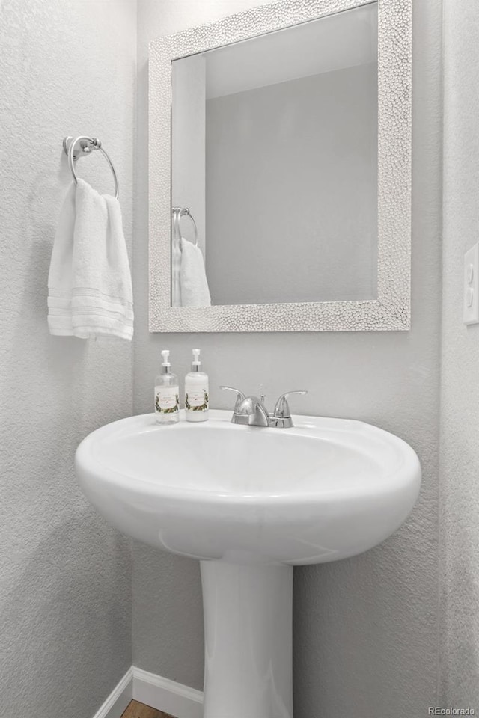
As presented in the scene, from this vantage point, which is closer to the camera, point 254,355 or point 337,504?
point 337,504

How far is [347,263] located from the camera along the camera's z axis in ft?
3.41

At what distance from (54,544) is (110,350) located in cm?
51

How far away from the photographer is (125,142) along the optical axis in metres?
1.22

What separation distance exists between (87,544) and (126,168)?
42.0 inches

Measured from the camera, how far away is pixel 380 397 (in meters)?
1.00

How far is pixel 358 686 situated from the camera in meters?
1.02

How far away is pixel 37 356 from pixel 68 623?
661mm

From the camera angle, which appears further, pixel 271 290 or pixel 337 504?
pixel 271 290

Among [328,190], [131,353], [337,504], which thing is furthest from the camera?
[131,353]

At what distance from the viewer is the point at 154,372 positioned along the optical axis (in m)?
1.24

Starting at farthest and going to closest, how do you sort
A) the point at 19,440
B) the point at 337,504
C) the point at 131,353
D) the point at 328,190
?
the point at 131,353, the point at 328,190, the point at 19,440, the point at 337,504

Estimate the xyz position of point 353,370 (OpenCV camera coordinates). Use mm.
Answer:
(285, 29, 1029)

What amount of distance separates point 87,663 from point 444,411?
1097 millimetres

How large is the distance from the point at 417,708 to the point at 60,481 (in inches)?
39.6

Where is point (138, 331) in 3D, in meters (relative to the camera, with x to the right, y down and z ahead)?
(-0.31, -0.08, 1.25)

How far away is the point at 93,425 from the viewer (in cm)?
111

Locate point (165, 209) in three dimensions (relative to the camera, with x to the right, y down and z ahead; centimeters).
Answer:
(-22, -44, 121)

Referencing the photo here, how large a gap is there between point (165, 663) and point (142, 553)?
0.32 m

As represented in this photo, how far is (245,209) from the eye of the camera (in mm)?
1138

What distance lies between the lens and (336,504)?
0.55m

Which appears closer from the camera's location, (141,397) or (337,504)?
(337,504)

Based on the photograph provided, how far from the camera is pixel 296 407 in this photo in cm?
109
